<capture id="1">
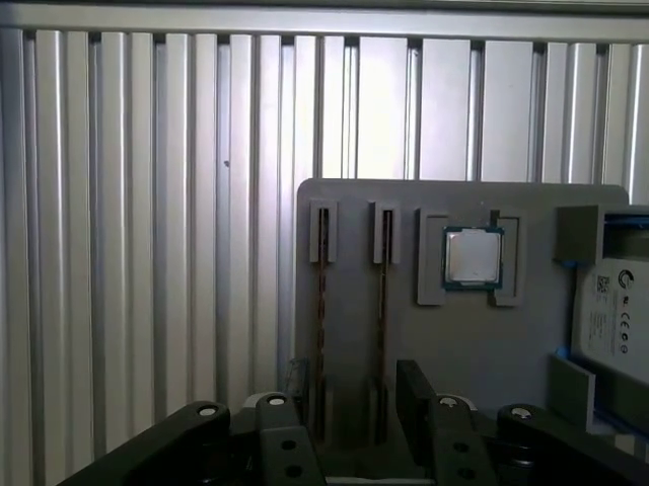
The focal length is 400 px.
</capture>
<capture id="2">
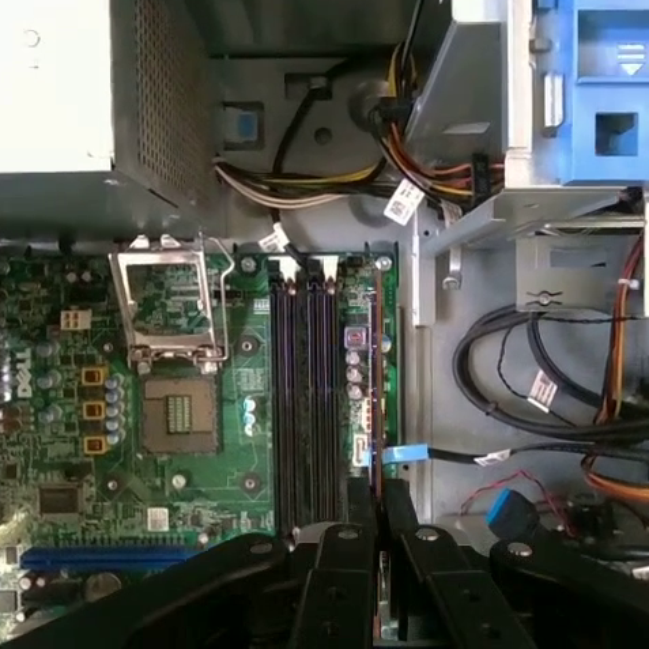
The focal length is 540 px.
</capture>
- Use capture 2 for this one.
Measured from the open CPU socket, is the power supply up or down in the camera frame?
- up
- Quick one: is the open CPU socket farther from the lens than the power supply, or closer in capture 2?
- farther
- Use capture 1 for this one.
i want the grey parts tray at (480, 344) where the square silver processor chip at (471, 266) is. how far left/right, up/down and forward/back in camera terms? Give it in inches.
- left by 0.4 inches / up by 2.0 inches / back by 0.6 inches
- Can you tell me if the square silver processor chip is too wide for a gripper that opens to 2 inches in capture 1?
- nope
